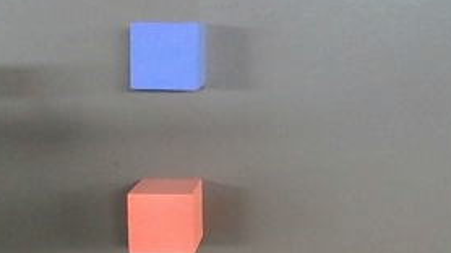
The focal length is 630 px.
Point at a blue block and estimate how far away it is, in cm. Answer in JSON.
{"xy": [169, 51], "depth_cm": 56.0}
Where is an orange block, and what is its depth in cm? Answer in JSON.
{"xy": [164, 208], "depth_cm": 58.3}
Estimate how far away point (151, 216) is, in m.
0.585
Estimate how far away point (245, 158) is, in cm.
63.5
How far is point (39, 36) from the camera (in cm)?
62.6
